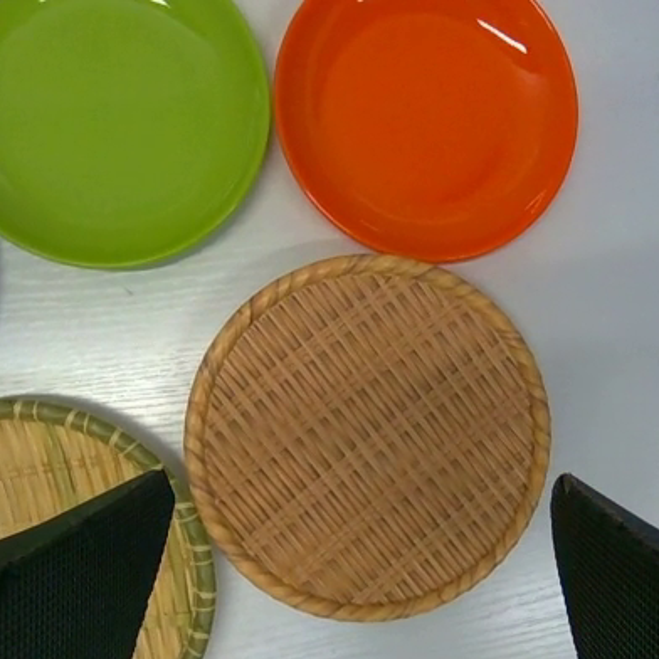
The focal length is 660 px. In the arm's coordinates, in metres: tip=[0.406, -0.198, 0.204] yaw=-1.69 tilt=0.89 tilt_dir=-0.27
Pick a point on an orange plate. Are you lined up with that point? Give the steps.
Orange plate: at (426, 113)
Spot straight below the gripper: (306, 441)
Gap right in the picture ≈ 0.058 m
Gap up in the picture ≈ 0.162 m
Picture right, in the arm's axes = (cos(yaw), sin(yaw)) = (cos(-1.69), sin(-1.69)) = (-0.119, -0.993)
Picture up, in the arm's axes = (-sin(yaw), cos(yaw)) = (0.993, -0.119)
Move = gap right × picture right + gap up × picture up = 0.058 × (-0.119, -0.993) + 0.162 × (0.993, -0.119) = (0.154, -0.077) m
Target = tip + move = (0.406, -0.198) + (0.154, -0.077) = (0.560, -0.275) m
Distance to move = √(0.154² + (-0.077)²) = 0.172 m
Lined up (within 0.02 m)? 0.172 ≥ 0.02, so no
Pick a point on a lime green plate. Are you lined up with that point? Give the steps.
Lime green plate: at (98, 126)
Spot straight below the gripper: (306, 441)
Gap right in the picture ≈ -0.097 m
Gap up in the picture ≈ 0.145 m
Picture right, in the arm's axes = (cos(yaw), sin(yaw)) = (cos(-1.69), sin(-1.69)) = (-0.119, -0.993)
Picture up, in the arm's axes = (-sin(yaw), cos(yaw)) = (0.993, -0.119)
Move = gap right × picture right + gap up × picture up = -0.097 × (-0.119, -0.993) + 0.145 × (0.993, -0.119) = (0.156, 0.079) m
Target = tip + move = (0.406, -0.198) + (0.156, 0.079) = (0.562, -0.119) m
Distance to move = √(0.156² + 0.079²) = 0.175 m
Lined up (within 0.02 m)? 0.175 ≥ 0.02, so no
